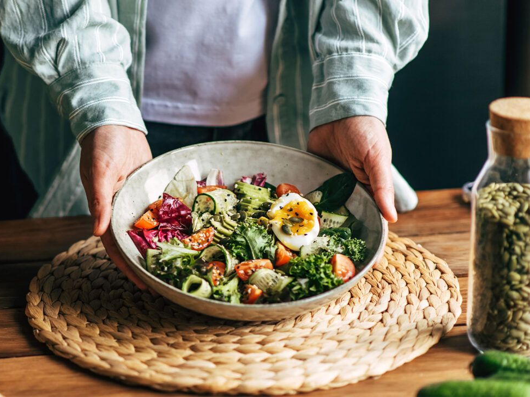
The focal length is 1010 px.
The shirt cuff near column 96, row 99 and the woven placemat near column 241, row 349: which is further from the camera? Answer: shirt cuff
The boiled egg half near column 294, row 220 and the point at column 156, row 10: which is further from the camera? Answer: point at column 156, row 10
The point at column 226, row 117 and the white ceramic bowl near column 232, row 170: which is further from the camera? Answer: point at column 226, row 117
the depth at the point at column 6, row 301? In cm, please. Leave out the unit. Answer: 94.3
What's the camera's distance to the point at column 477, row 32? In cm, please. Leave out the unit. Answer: 145.6
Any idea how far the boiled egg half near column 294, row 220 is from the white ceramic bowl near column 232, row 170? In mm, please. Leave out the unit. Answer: 119
